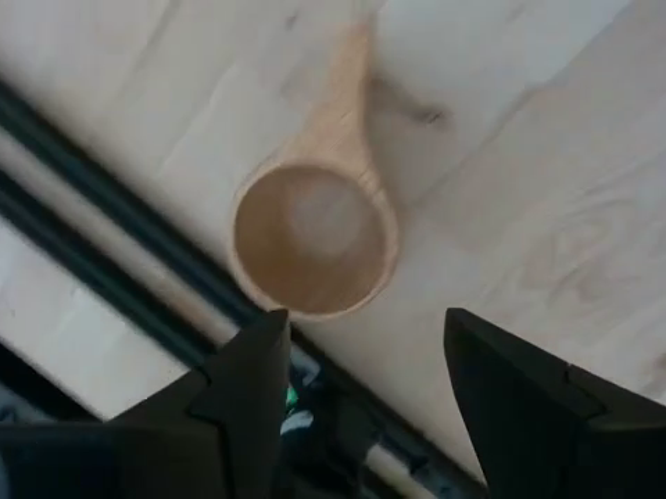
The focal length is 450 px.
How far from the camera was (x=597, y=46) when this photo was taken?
0.766ft

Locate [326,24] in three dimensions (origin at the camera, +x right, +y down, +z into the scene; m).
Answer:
(-0.004, -0.125, 0.249)

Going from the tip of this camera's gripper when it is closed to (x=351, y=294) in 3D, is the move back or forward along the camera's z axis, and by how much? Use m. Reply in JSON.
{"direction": "forward", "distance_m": 0.132}

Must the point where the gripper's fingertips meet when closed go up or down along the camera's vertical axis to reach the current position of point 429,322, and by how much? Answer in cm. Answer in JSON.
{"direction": "down", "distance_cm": 2.8}

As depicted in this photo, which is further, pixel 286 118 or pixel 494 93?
pixel 286 118

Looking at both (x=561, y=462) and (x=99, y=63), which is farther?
(x=99, y=63)

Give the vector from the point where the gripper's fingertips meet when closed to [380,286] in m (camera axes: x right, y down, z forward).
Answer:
(0.015, -0.002, 0.117)

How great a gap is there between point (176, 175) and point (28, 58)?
0.383 ft

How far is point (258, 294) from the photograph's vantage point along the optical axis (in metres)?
0.239

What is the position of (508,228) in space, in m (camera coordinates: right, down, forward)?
(0.105, -0.013, 0.270)

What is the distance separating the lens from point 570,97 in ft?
0.797

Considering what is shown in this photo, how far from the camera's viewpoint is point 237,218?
22.8 centimetres

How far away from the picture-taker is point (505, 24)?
0.776 feet

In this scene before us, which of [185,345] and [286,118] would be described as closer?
[286,118]

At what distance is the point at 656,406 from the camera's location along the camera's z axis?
0.063 m

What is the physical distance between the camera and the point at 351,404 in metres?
0.304

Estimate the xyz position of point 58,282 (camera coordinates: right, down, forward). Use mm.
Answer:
(-199, 24, 322)

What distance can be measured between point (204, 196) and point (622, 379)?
0.970 ft

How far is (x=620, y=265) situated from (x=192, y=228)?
0.269m

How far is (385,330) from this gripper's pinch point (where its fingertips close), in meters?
0.199

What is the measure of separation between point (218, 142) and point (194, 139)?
0.015 meters

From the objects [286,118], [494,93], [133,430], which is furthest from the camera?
[286,118]

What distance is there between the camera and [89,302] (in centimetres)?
32.4

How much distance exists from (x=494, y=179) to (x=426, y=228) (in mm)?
48

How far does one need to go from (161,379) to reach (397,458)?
18.4cm

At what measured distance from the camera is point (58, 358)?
13.80 inches

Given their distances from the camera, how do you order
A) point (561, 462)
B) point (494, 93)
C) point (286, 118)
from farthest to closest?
point (286, 118)
point (494, 93)
point (561, 462)
